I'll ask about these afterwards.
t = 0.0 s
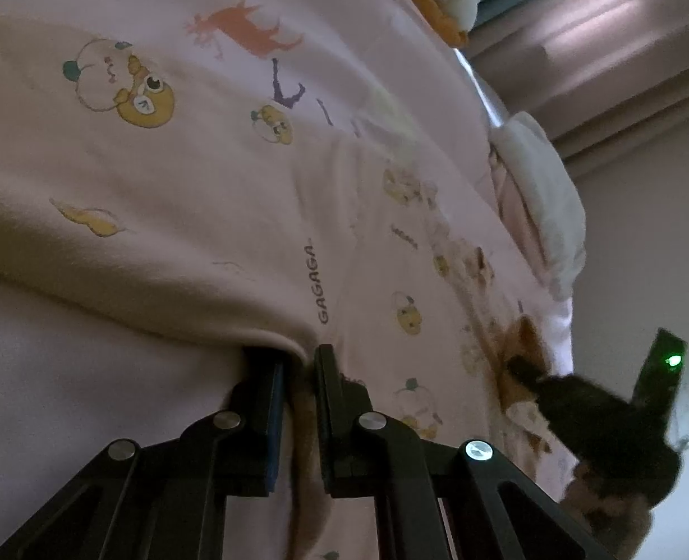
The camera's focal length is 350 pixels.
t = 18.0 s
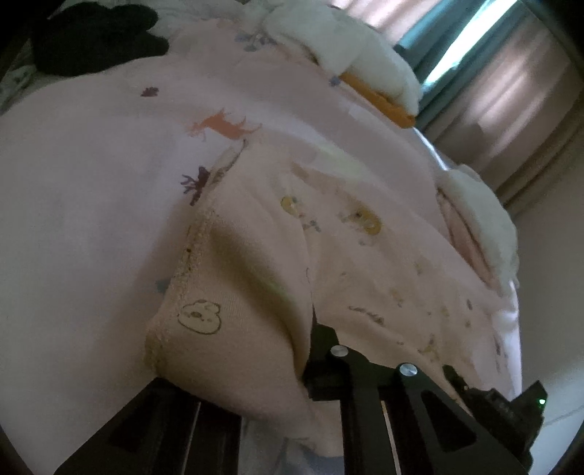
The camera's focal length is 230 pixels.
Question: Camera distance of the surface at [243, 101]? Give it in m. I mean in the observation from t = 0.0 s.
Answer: 0.129 m

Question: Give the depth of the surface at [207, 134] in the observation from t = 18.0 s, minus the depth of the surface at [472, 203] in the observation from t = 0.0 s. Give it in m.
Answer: -0.122 m

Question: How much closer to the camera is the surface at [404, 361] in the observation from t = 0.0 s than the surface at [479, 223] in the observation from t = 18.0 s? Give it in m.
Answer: 0.136 m

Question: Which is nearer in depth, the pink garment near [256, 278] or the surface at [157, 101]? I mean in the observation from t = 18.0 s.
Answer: the pink garment near [256, 278]

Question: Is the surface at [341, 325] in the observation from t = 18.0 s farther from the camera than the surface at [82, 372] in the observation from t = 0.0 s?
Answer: yes

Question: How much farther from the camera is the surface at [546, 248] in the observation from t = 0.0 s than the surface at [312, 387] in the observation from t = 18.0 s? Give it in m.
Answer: 0.348 m

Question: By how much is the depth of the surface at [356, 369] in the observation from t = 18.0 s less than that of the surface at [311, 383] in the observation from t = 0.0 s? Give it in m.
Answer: 0.033 m

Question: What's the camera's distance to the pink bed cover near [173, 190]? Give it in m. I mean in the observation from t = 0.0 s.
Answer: 0.090 m

